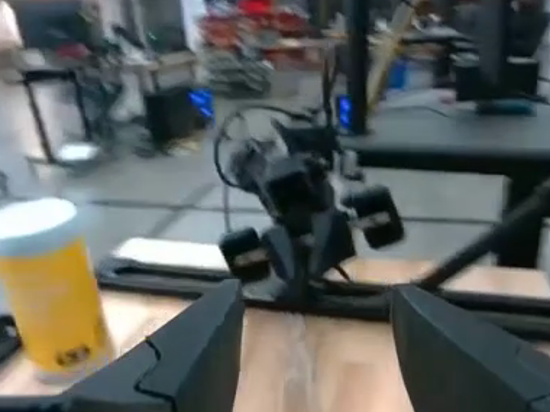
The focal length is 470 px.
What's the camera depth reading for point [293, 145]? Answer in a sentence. Point [293, 145] sits about 519 mm away.
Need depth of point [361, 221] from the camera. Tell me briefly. Approximately 477 mm.
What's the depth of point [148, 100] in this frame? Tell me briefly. Depth: 4559 mm.
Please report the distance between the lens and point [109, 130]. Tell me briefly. 4857 mm.
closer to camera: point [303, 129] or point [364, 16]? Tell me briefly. Should be point [303, 129].
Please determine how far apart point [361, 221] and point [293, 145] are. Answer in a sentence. I get 115 mm.
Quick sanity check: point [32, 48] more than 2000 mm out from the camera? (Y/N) Y.
